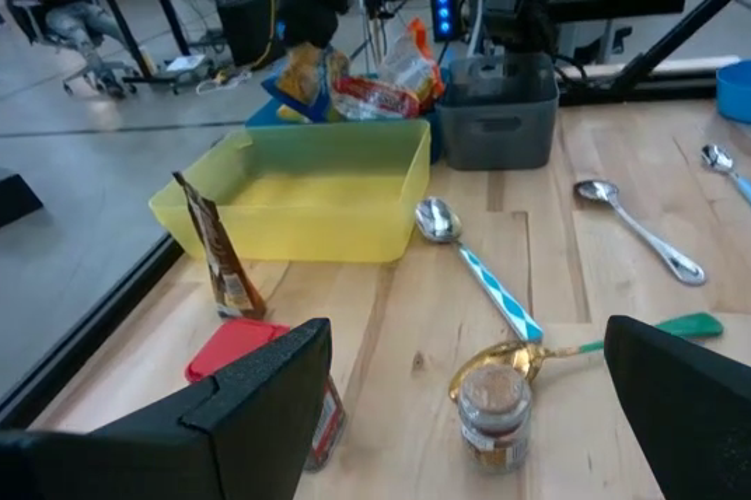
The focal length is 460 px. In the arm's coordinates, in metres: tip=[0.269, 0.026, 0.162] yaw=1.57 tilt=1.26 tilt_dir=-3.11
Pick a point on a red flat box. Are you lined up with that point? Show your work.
Red flat box: pixel (234, 345)
Going straight down, the gripper lands: below the picture
Error right in the picture ≈ -0.132 m
Error up in the picture ≈ 0.096 m
Picture right, in the arm's axes = (cos(yaw), sin(yaw)) = (cos(1.57), sin(1.57)) = (0.001, 1.000)
Picture up, in the arm's axes = (-sin(yaw), cos(yaw)) = (-1.000, 0.001)
Move = error right · picture right + error up · picture up = -0.132 · (0.001, 1.000) + 0.096 · (-1.000, 0.001) = (-0.096, -0.132) m
New position = tip + move = (0.269, 0.026) + (-0.096, -0.132) = (0.173, -0.106) m
Distance to move = √((-0.096)² + (-0.132)²) = 0.163 m
Lined up (within 0.02 m)? 0.163 ≥ 0.02, so no
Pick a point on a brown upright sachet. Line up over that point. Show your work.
Brown upright sachet: pixel (216, 259)
Going straight down, the gripper lands: below the picture
Error right in the picture ≈ -0.187 m
Error up in the picture ≈ 0.198 m
Picture right, in the arm's axes = (cos(yaw), sin(yaw)) = (cos(1.57), sin(1.57)) = (0.001, 1.000)
Picture up, in the arm's axes = (-sin(yaw), cos(yaw)) = (-1.000, 0.001)
Move = error right · picture right + error up · picture up = -0.187 · (0.001, 1.000) + 0.198 · (-1.000, 0.001) = (-0.198, -0.187) m
New position = tip + move = (0.269, 0.026) + (-0.198, -0.187) = (0.071, -0.161) m
Distance to move = √((-0.198)² + (-0.187)²) = 0.272 m
Already lined up (within 0.02 m)? 0.272 ≥ 0.02, so no
